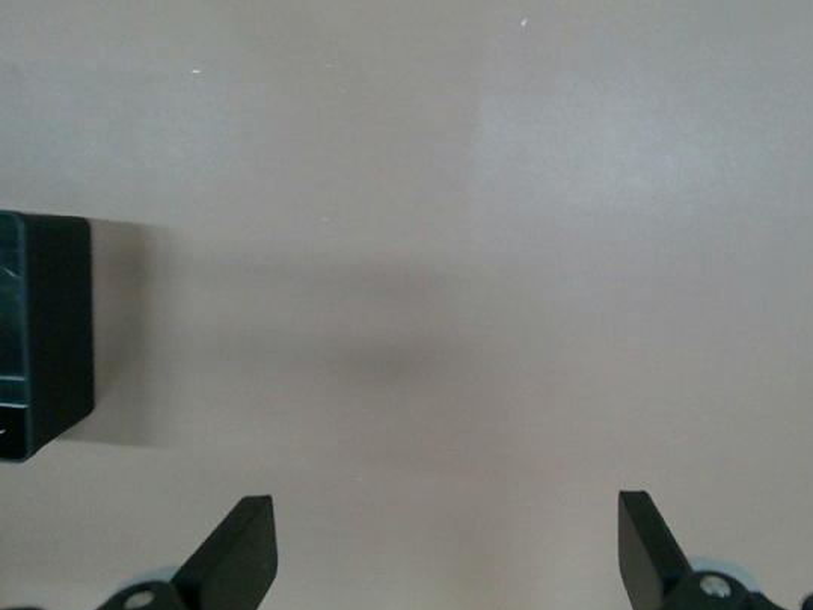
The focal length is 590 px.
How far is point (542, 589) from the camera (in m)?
0.667
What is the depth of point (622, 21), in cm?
57.4
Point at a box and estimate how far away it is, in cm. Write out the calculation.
Position in the image: (47, 334)
Edges: (47, 216), (47, 443)
Size in pixels = 443 − 216 = 227 px
Actual size ≈ 22.3 cm
Depth = focal length × actual size / size in pixels = 590 × 22.3 / 227 = 58.0 cm
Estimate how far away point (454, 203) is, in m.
0.607
